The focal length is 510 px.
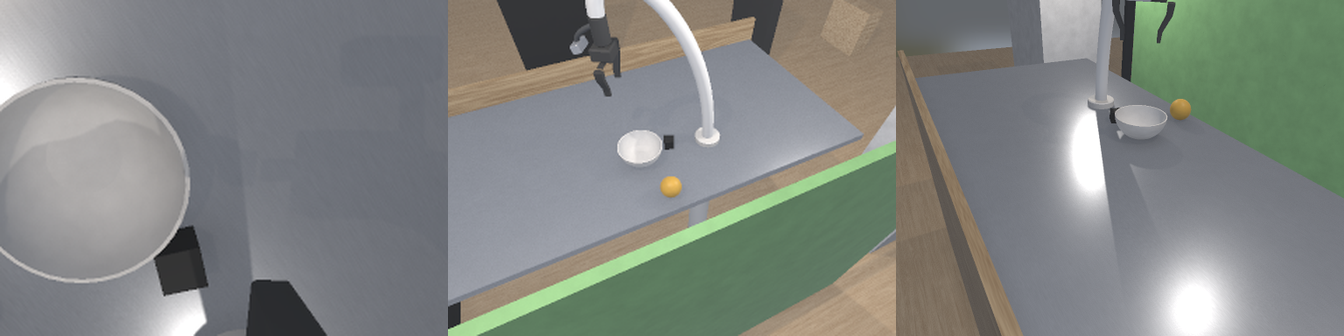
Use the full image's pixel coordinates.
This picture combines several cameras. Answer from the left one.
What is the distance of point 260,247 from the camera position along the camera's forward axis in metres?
0.444

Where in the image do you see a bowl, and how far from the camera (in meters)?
(78,179), 0.385 meters

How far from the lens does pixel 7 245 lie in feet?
1.111

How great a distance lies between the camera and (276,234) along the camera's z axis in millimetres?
442

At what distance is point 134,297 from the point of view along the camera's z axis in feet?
1.440

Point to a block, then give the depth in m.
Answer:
(180, 264), 0.393 m
